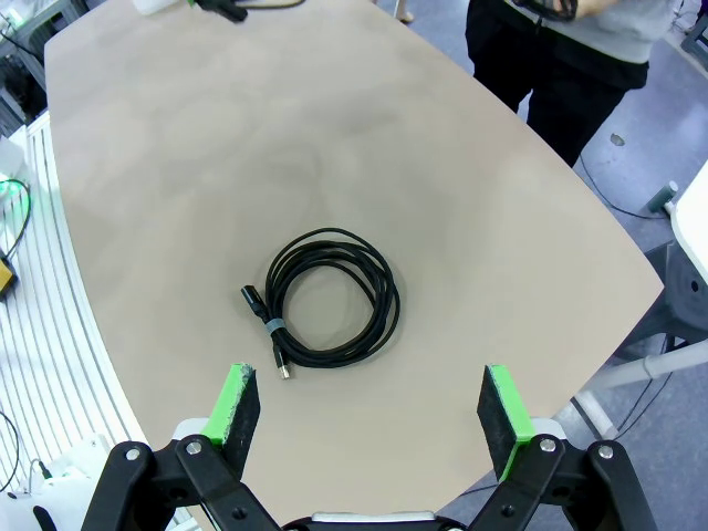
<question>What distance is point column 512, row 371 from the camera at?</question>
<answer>0.376 meters</answer>
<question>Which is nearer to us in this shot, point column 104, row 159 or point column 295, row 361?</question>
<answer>point column 295, row 361</answer>
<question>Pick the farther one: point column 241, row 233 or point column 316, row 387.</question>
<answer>point column 241, row 233</answer>
